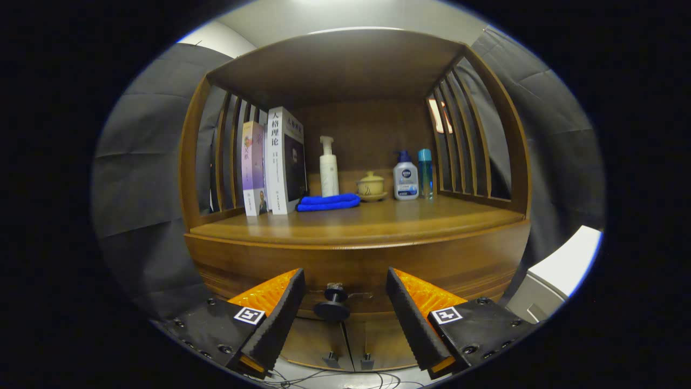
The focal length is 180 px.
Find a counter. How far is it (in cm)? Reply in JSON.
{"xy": [432, 216], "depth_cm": 23.7}
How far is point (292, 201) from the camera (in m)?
0.372
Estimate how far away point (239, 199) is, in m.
0.362
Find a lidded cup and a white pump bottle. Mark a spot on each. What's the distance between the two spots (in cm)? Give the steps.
Lidded cup: at (370, 185), depth ≈ 41.6 cm
White pump bottle: at (329, 168), depth ≈ 41.4 cm
Offset across the image ≈ 11.0 cm
Depth offset = 41.6 − 41.4 = 0.2 cm
Straight-line distance = √(offset across the image² + depth offset²) = √(11.0² + 0.2²) = 11.0 cm
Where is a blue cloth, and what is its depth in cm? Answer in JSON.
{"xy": [328, 202], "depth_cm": 36.5}
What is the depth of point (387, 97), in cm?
45.6
